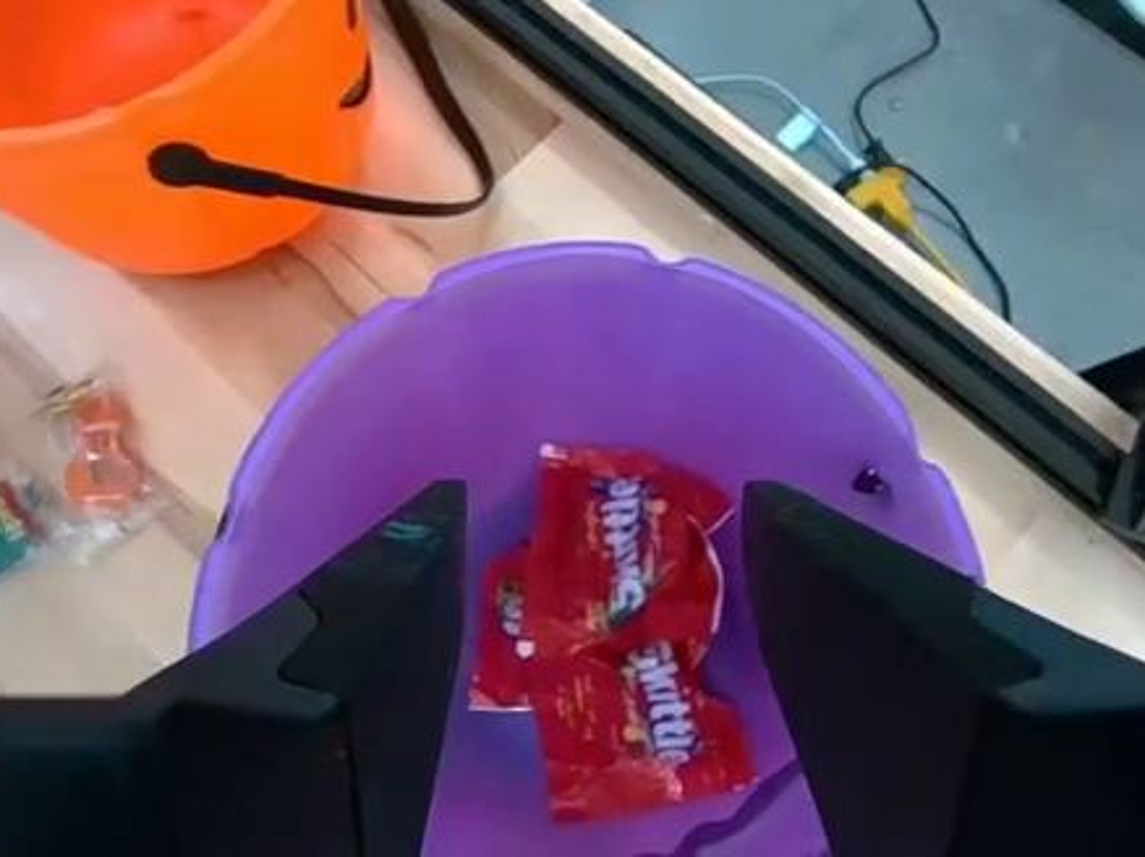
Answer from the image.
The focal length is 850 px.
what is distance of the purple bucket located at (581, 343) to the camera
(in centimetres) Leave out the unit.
24.1
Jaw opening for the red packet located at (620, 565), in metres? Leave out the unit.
0.061
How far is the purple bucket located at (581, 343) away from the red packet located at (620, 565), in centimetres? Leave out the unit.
7.8
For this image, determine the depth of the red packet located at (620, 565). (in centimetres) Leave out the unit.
27.3
